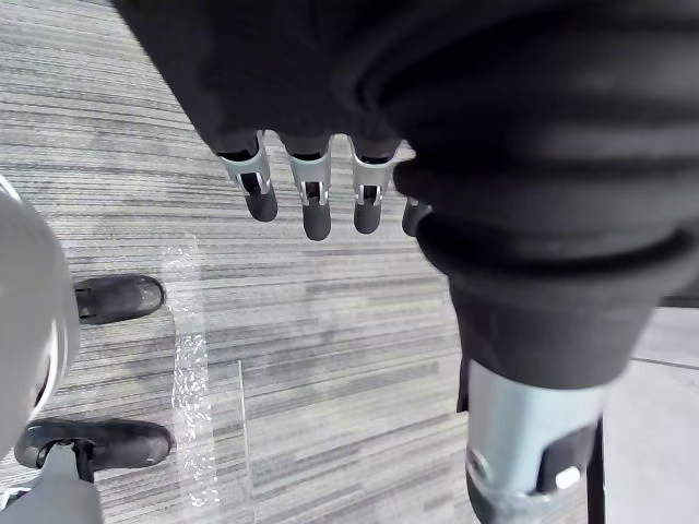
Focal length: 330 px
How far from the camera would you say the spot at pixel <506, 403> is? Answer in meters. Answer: 0.071 meters
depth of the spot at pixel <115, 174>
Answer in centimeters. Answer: 49.3 centimeters
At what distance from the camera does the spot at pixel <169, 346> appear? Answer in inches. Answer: 20.7 inches
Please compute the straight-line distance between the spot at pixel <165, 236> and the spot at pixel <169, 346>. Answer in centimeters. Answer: 17.5 centimeters
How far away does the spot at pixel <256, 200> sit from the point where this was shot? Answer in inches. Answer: 6.2 inches
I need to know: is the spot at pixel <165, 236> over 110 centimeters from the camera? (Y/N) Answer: N
